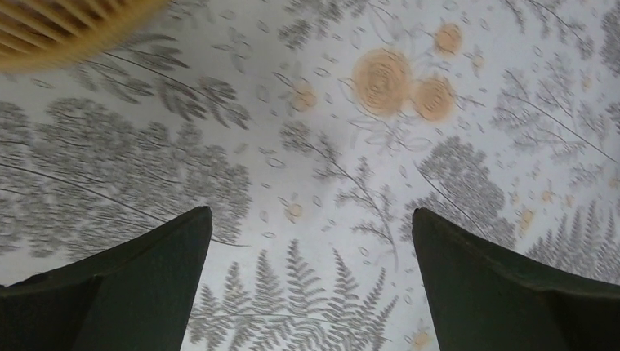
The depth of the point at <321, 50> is 0.195 meters.
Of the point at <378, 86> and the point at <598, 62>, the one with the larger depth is the point at <598, 62>.
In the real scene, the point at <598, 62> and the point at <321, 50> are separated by 0.243 meters, point to point.
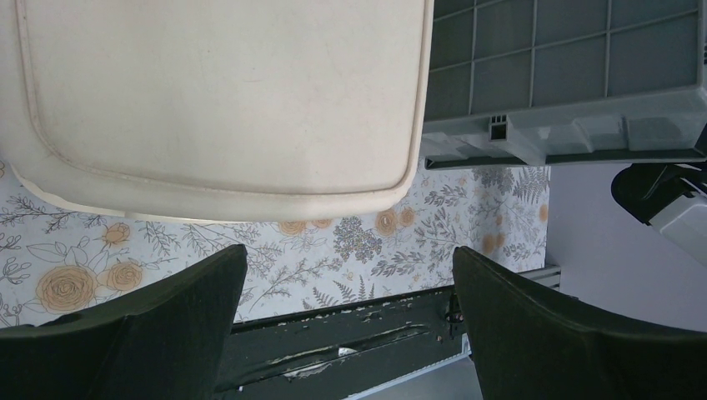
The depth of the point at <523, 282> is 0.101 meters.
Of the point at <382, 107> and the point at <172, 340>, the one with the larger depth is the point at <382, 107>.
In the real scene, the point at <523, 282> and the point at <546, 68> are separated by 0.316 meters, point to point.
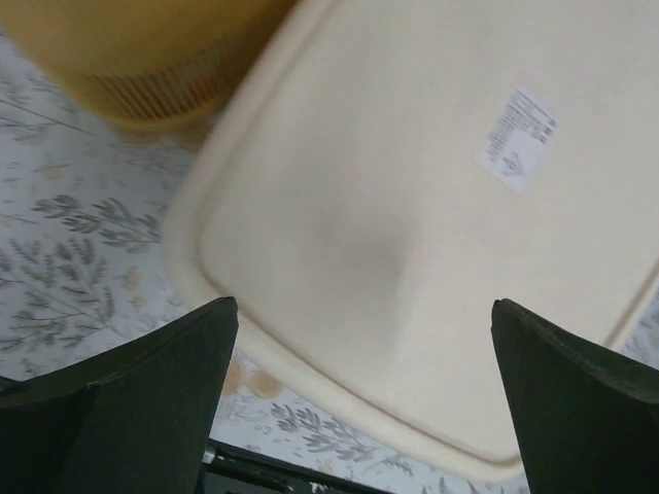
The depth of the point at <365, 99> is 0.202 meters.
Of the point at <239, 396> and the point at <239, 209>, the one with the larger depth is the point at <239, 396>.
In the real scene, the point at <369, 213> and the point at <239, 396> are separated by 0.255 meters, point to point.
